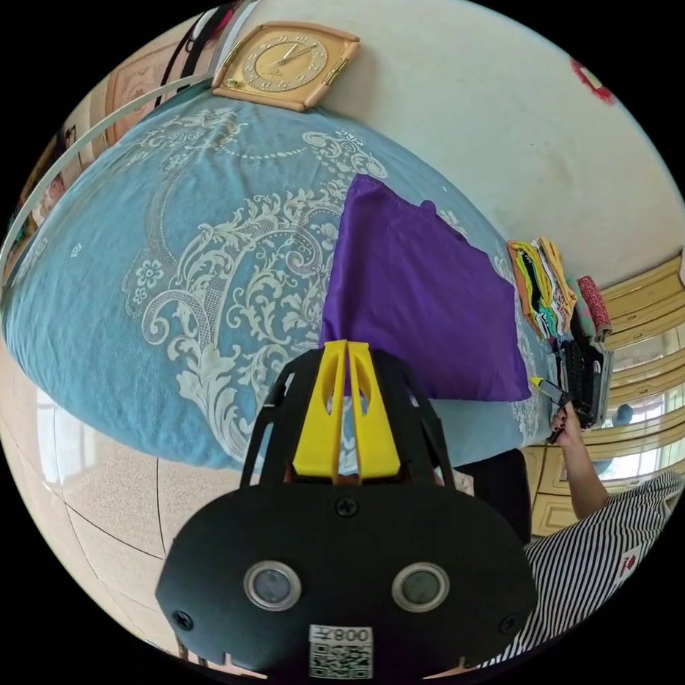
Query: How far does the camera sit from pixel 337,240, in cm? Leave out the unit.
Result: 32.1
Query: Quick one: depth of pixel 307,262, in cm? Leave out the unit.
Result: 29.5
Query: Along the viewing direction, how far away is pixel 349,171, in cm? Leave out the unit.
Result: 40.7
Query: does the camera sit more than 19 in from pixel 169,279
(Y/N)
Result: N
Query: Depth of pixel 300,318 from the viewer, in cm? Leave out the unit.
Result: 27.1
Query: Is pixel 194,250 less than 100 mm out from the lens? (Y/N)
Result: N
